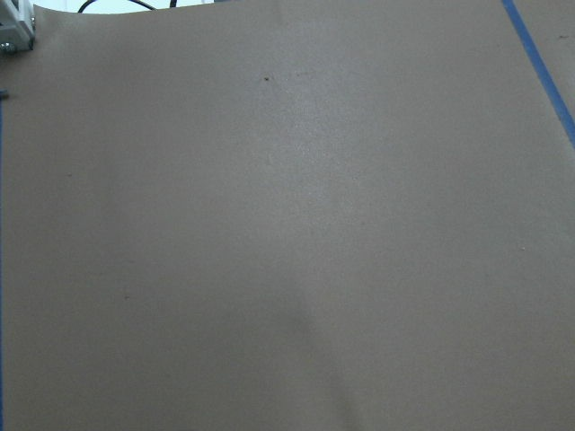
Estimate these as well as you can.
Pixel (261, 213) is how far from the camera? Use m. about 0.269 m
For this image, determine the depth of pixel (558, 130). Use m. about 0.308 m
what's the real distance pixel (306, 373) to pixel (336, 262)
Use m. about 0.068 m
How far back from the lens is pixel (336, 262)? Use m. about 0.261 m
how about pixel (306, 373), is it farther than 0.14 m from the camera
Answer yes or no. yes
